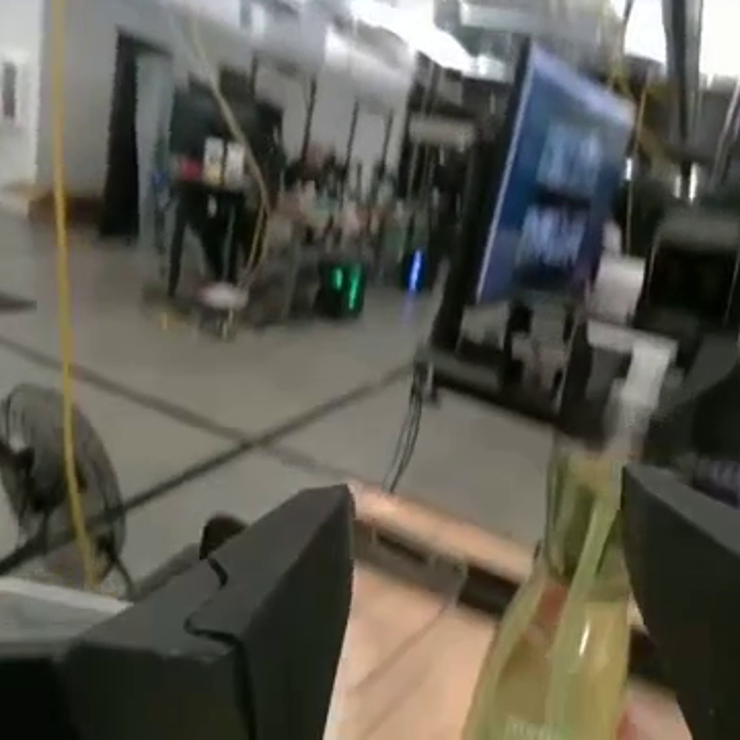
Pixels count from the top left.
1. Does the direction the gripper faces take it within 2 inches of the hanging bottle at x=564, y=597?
Nope
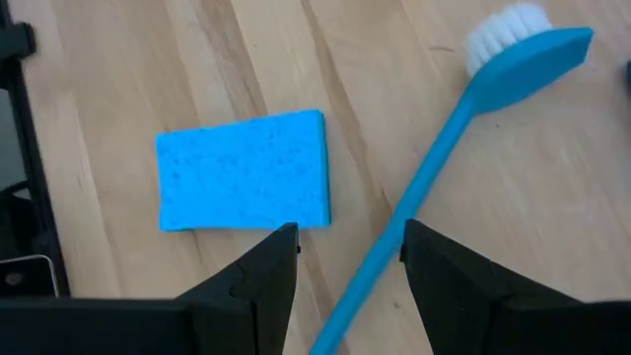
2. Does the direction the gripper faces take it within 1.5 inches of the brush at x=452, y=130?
Nope
